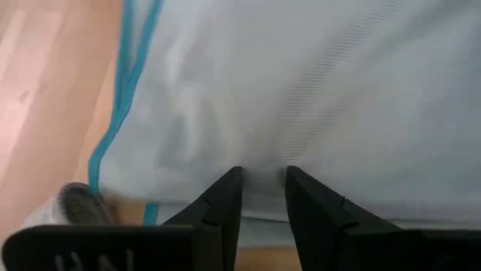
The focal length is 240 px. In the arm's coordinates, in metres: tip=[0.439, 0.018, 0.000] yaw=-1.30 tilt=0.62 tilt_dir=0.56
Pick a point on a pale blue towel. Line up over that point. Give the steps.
Pale blue towel: pixel (262, 169)
Going straight down, the gripper lands at: (266, 181)
Gap right in the image ≈ -0.002 m
Gap up in the image ≈ 0.005 m
Image right, in the arm's axes = (cos(yaw), sin(yaw)) = (cos(-1.30), sin(-1.30)) = (0.267, -0.964)
Image up, in the arm's axes = (-sin(yaw), cos(yaw)) = (0.964, 0.267)
Move = gap right * image right + gap up * image up = -0.002 * (0.267, -0.964) + 0.005 * (0.964, 0.267) = (0.004, 0.003) m
New position = tip + move = (0.439, 0.018) + (0.004, 0.003) = (0.443, 0.021) m
Length of the move = sqrt(0.004^2 + 0.003^2) = 0.005 m
Lined up already (within 0.02 m)? 0.005 < 0.02, so yes
